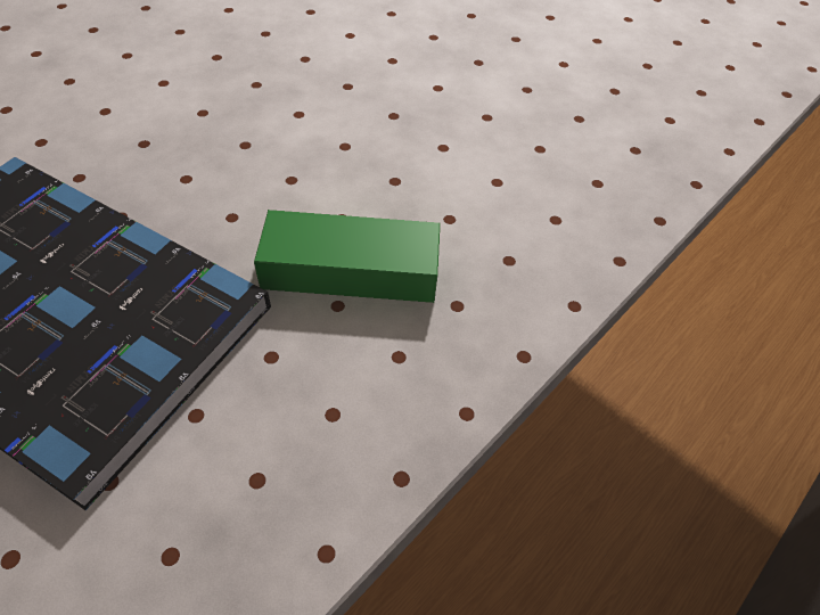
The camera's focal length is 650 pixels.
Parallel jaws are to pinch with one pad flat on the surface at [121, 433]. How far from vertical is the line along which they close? 0 deg
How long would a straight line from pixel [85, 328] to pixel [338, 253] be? 16.3 cm
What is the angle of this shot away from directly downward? 36 deg
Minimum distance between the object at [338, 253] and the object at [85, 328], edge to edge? 0.7 cm
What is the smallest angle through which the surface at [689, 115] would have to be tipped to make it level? 0 deg
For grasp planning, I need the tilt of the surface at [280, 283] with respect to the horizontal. 90 deg
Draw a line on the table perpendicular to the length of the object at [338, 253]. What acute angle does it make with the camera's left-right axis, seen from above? 89 deg
